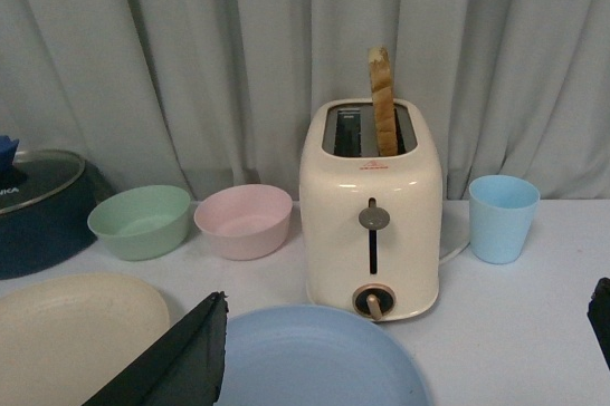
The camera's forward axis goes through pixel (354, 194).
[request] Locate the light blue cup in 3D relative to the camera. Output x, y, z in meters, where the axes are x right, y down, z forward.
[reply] [0.144, 0.019, 0.475]
